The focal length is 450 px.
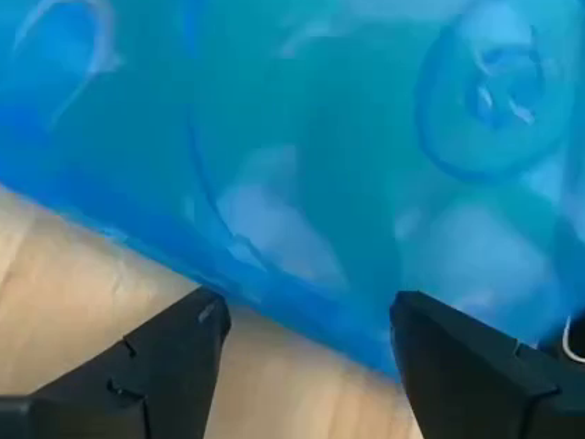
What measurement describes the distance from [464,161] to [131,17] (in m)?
0.09

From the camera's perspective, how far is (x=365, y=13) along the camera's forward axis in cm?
10.5

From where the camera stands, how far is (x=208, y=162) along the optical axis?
3.60 inches

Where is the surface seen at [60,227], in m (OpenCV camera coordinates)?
(-0.041, 0.001, 0.077)

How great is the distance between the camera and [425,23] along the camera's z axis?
112 millimetres

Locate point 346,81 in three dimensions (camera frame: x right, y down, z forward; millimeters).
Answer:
(12, -31, 104)

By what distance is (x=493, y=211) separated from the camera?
4.98 inches

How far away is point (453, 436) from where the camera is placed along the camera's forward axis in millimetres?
77

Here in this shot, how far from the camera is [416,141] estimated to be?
11.4 centimetres

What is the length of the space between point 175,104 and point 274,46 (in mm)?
25

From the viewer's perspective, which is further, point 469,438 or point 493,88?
point 493,88

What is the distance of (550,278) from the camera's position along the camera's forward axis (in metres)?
0.14

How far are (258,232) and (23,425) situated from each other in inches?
2.65

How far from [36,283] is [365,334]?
0.07m

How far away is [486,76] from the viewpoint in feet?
0.40

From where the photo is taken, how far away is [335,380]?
110 mm

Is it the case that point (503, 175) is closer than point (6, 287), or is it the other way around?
point (6, 287)

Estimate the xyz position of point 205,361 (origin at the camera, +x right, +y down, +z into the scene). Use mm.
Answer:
(-17, 27, 86)

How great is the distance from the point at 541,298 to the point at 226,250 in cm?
9.8

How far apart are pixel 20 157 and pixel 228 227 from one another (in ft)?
0.13

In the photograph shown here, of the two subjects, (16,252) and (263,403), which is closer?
(16,252)
